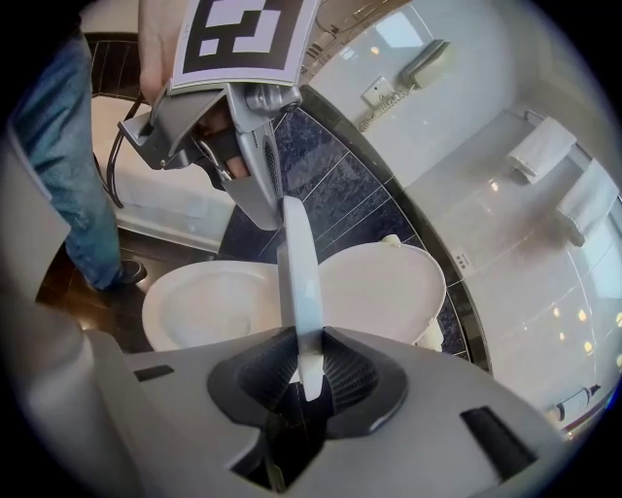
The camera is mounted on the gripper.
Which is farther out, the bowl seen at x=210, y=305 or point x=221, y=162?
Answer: The bowl seen at x=210, y=305.
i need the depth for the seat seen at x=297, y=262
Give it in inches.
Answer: 4.3in.
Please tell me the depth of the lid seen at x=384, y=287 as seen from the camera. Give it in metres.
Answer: 0.388m.
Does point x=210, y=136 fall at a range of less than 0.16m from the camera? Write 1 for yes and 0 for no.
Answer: 1
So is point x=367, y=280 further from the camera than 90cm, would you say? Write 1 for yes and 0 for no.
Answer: 0
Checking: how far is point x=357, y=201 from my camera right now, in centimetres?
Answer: 64.2cm.
